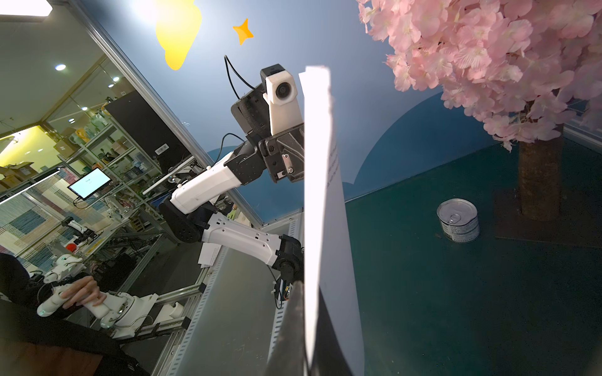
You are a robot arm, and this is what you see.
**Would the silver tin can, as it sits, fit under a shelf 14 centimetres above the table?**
yes

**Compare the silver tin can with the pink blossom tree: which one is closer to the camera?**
pink blossom tree

